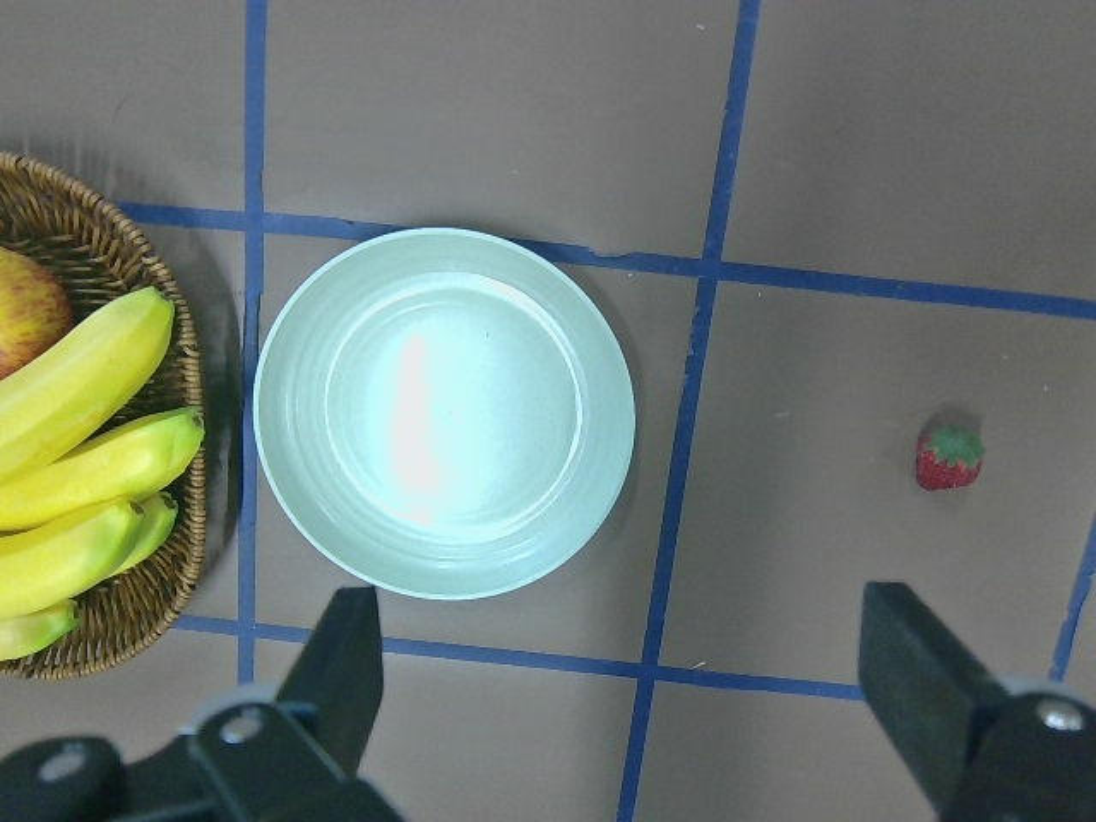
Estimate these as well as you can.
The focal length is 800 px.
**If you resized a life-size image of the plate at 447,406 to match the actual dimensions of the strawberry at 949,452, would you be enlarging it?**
no

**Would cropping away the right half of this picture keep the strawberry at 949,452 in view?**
no

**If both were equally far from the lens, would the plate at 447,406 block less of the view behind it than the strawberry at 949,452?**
no

